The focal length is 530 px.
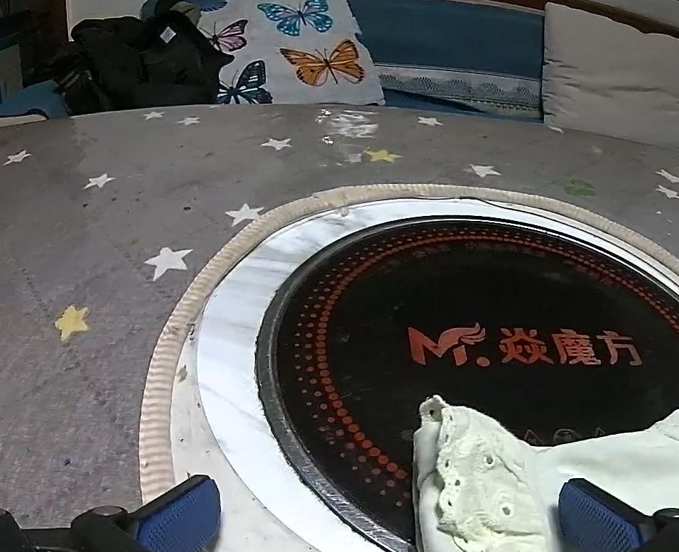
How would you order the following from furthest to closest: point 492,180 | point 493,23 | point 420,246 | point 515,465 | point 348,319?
point 493,23 > point 492,180 > point 420,246 > point 348,319 > point 515,465

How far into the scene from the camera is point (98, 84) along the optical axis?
4.134 ft

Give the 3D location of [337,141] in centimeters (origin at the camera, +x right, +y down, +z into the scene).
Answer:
(-0.3, -11.1, 42.2)

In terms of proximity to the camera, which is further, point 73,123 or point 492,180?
point 73,123

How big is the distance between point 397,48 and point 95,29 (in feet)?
3.26

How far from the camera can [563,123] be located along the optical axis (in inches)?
64.20

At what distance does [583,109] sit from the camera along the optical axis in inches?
62.53

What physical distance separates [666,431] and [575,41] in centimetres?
177.0

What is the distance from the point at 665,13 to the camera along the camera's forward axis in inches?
85.06

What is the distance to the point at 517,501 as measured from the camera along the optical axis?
0.13 meters

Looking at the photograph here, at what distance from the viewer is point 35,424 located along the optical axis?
17.8 centimetres

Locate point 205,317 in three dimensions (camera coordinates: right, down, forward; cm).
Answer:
(-6.1, 1.8, 23.5)

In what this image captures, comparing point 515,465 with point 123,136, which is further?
point 123,136

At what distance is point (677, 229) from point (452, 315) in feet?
0.74

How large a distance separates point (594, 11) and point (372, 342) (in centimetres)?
251.1

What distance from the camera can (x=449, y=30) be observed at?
5.457 ft

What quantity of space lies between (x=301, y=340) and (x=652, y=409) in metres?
0.16

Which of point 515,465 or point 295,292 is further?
point 295,292

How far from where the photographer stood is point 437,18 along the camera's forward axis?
164.5cm

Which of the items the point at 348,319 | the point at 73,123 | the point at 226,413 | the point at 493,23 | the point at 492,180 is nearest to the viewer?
the point at 226,413

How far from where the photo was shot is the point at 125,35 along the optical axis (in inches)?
56.20

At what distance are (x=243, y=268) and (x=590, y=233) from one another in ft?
0.73

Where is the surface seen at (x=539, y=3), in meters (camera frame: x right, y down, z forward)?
(0.776, -1.154, 1.846)
